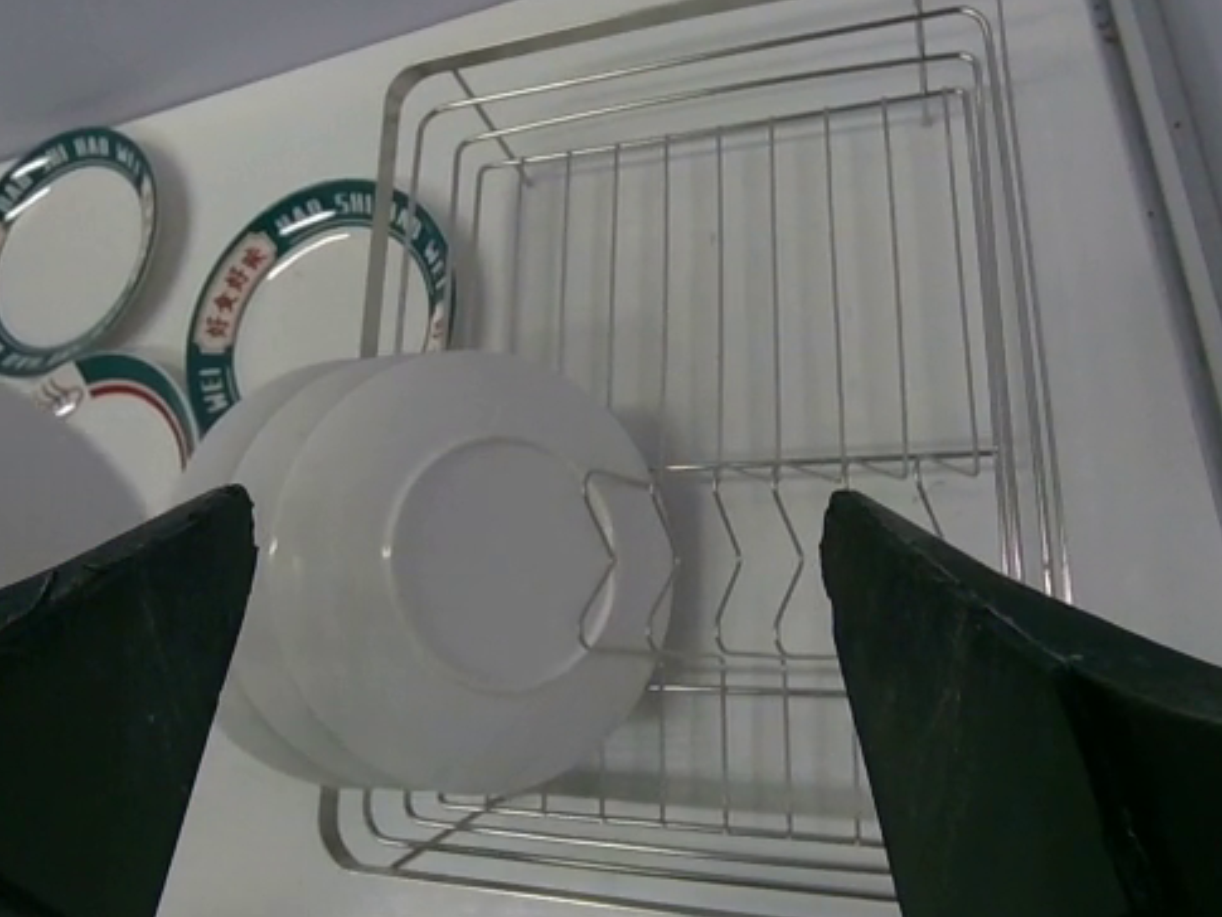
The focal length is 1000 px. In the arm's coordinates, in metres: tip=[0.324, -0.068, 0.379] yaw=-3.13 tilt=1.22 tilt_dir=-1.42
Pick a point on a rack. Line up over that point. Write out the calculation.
Rack: at (736, 205)
Where the gripper would land: (844, 650)
Gap right in the image ≈ -0.038 m
Gap up in the image ≈ 0.240 m
Image right, in the arm's axes = (cos(yaw), sin(yaw)) = (cos(-3.13), sin(-3.13)) = (-1.000, -0.012)
Image up, in the arm's axes = (-sin(yaw), cos(yaw)) = (0.012, -1.000)
Move = gap right × image right + gap up × image up = -0.038 × (-1.000, -0.012) + 0.240 × (0.012, -1.000) = (0.041, -0.240) m
Goal = tip + move = (0.324, -0.068) + (0.041, -0.240) = (0.365, -0.308) m
Distance to move = √(0.041² + (-0.240)²) = 0.243 m
Lined up before moving (within 0.02 m)? 0.243 ≥ 0.02, so no
